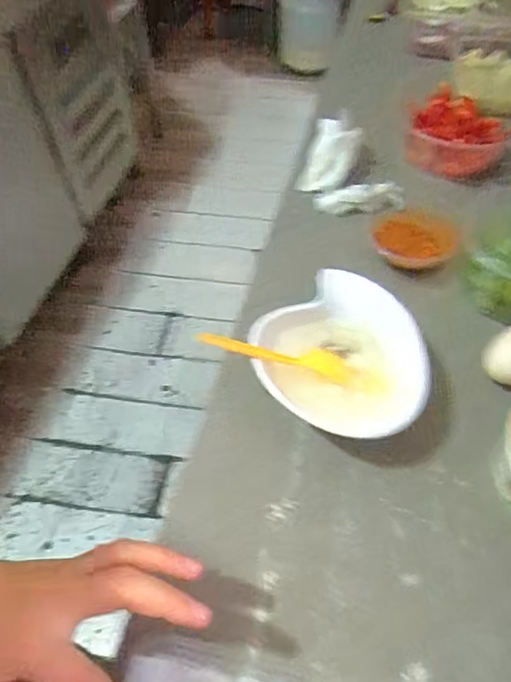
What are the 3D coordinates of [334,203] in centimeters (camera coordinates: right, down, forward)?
(7.9, -13.9, 53.5)

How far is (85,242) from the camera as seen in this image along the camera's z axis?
4.621 ft

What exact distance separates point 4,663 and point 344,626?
0.191 meters

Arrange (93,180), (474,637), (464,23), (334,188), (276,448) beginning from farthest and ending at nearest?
1. (93,180)
2. (464,23)
3. (334,188)
4. (276,448)
5. (474,637)

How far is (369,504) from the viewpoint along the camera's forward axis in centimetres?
37.1

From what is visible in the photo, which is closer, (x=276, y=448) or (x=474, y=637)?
(x=474, y=637)

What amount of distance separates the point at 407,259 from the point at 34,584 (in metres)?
0.380

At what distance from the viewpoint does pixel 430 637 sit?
32.4 centimetres

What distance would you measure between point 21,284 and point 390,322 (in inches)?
52.74

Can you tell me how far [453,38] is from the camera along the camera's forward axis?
697mm

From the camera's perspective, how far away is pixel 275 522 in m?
0.365

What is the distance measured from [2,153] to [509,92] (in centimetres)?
104.6

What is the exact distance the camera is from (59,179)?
4.101 ft

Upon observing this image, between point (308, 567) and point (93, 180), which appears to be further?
point (93, 180)

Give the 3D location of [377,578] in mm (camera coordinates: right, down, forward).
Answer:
(80, 155, 344)

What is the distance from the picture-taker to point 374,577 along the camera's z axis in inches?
13.57

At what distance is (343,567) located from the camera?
0.349 metres

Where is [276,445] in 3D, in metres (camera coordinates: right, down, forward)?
(0.016, 0.079, 0.399)

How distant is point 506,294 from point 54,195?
115.1cm

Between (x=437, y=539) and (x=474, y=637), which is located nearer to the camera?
(x=474, y=637)

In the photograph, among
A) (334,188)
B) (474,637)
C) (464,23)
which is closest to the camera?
(474,637)

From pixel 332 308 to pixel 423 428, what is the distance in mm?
117

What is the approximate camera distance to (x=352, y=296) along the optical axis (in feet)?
1.403
